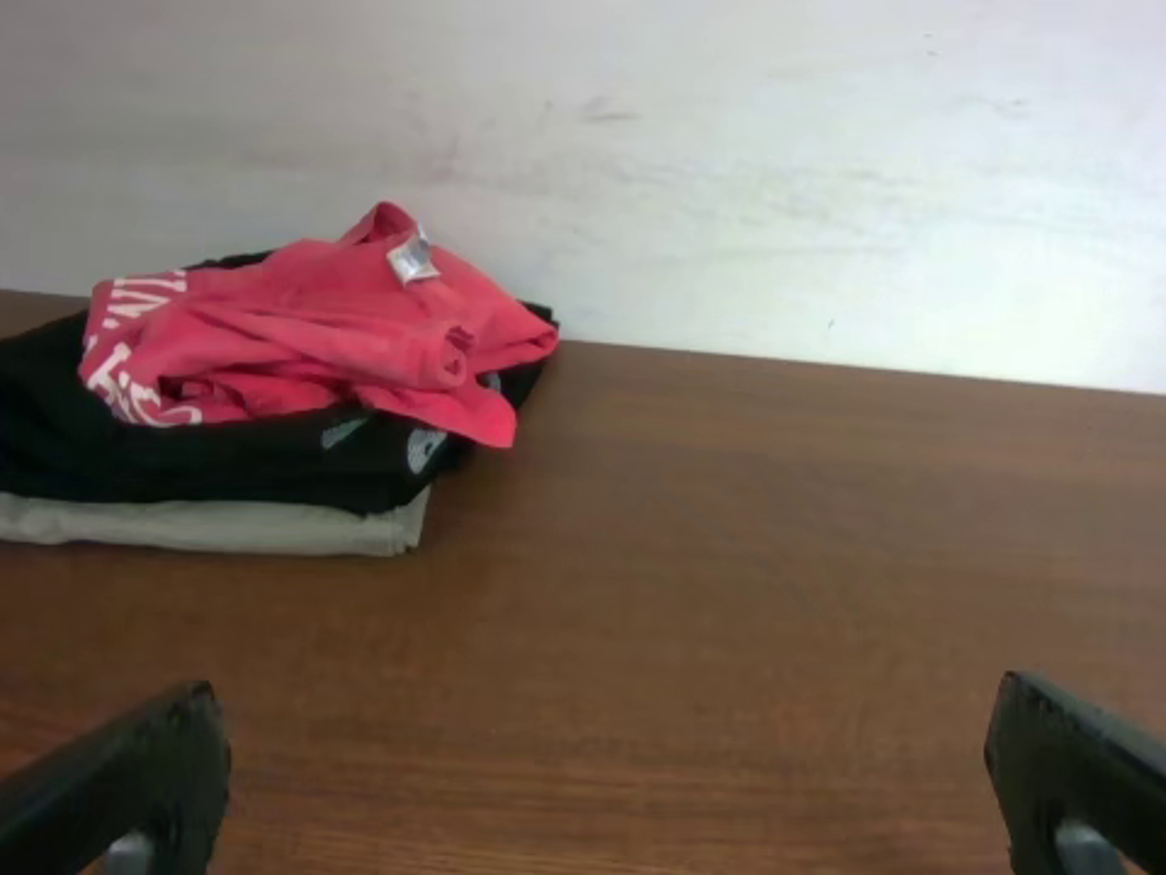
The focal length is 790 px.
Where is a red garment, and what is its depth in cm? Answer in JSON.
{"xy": [285, 336], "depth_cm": 39.9}
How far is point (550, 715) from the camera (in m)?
0.312
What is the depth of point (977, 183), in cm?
55.9
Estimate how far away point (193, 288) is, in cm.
47.0
